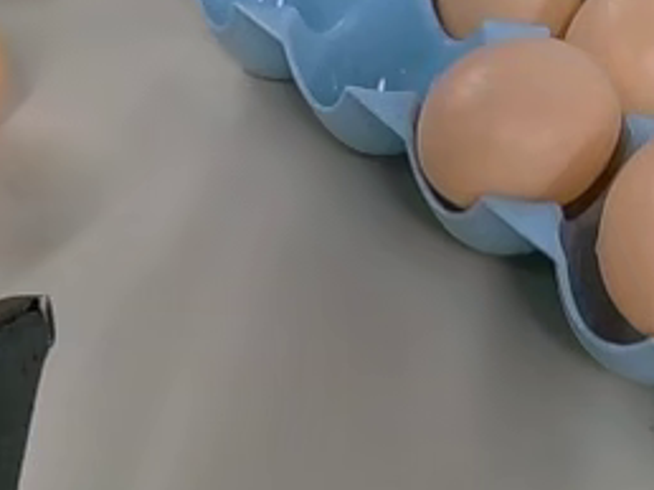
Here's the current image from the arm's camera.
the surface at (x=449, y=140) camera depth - 22.9cm
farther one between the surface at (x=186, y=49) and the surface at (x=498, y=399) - The surface at (x=186, y=49)
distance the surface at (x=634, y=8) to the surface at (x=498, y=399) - 11.0cm
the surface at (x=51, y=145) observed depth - 26.8cm
